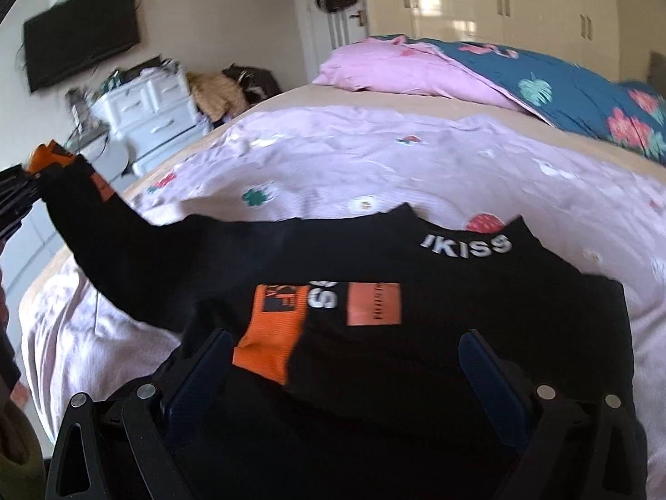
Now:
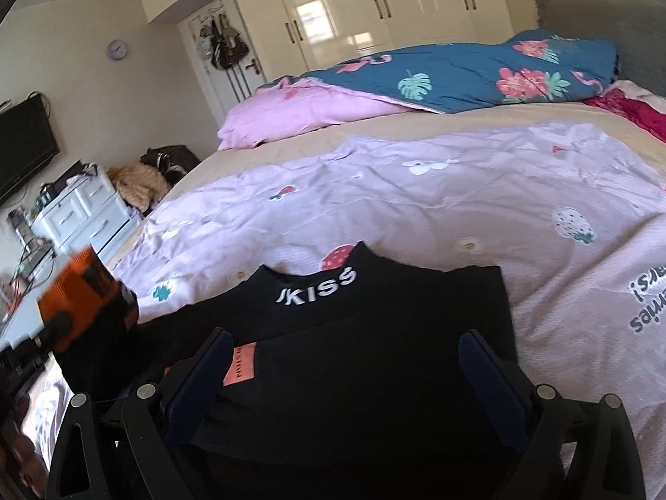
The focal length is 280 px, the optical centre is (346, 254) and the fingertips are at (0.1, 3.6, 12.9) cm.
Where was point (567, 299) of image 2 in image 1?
[658, 332]
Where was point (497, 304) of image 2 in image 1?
[622, 316]
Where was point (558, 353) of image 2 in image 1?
[648, 373]
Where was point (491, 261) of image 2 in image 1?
[615, 277]
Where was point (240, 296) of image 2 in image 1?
[376, 227]
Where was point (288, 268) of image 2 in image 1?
[427, 216]
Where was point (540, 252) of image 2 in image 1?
[643, 286]
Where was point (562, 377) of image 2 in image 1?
[647, 394]
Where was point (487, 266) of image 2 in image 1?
[614, 280]
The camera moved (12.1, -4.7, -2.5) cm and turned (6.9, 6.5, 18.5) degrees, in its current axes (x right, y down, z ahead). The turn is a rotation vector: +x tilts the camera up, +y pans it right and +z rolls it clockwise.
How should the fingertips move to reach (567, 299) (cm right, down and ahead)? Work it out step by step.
Match in image 1: (658, 332)
Lens distortion: too large to triangulate
Depth by eye ≈ 19.5 cm
Right of the camera ≈ 20.3 cm
Down from the camera ≈ 4.1 cm
From the fingertips = (right, down, depth) - fingertips = (20.3, 4.1, 19.5) - (0.1, 3.6, 12.9) = (20.2, 0.5, 6.6) cm
Would closing now pinch that exact spot? no
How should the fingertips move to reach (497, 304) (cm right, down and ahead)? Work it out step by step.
Match in image 1: (622, 316)
Lens distortion: too large to triangulate
Depth by eye ≈ 21.2 cm
Right of the camera ≈ 13.0 cm
Down from the camera ≈ 4.3 cm
From the fingertips = (right, down, depth) - fingertips = (13.0, 4.3, 21.2) - (0.1, 3.6, 12.9) = (12.9, 0.7, 8.3) cm
Would closing now pinch that exact spot? no
